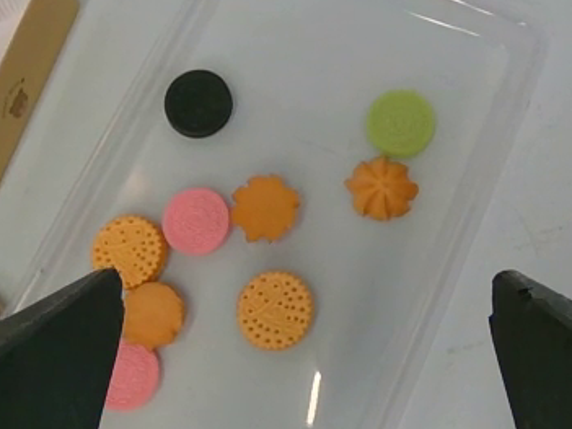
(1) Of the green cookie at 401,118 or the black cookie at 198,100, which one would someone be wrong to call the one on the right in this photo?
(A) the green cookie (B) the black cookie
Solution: (B)
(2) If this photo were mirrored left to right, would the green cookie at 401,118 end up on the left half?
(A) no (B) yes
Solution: (B)
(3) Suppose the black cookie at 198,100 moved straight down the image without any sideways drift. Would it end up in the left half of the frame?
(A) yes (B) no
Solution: (A)
